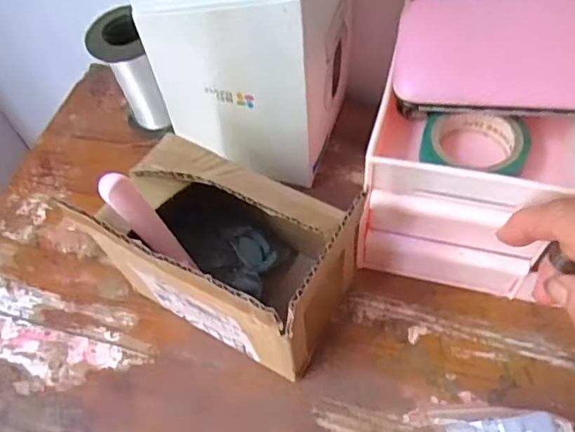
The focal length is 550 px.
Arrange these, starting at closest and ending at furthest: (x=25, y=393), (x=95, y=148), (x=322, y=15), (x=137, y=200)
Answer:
1. (x=137, y=200)
2. (x=322, y=15)
3. (x=25, y=393)
4. (x=95, y=148)

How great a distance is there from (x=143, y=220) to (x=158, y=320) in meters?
0.113

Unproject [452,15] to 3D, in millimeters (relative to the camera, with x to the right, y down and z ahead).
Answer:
(86, -104, 288)

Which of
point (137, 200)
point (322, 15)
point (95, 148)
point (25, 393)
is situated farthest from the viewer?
point (95, 148)

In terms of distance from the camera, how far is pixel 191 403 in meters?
0.333

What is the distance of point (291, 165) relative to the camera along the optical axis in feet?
1.280

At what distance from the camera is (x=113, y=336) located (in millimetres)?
362

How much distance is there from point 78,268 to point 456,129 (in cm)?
27.0

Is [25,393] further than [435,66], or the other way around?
[25,393]

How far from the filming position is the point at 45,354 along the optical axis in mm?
359

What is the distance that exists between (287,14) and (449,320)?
209mm

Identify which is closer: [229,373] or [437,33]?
[437,33]

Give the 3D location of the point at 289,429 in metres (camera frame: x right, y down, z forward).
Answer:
(0.001, 0.124, 0.320)

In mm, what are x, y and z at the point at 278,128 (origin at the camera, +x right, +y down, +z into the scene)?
(-6, -57, 363)

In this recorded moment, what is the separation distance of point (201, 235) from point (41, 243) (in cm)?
12.9

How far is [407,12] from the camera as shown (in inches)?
11.73

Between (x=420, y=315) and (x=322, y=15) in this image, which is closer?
(x=322, y=15)

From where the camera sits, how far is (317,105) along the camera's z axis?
13.70 inches

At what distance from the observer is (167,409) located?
0.333m

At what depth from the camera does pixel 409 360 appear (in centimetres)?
33.8

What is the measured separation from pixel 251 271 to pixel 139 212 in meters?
0.093

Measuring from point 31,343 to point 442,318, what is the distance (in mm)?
267

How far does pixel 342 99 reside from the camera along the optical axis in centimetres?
39.8
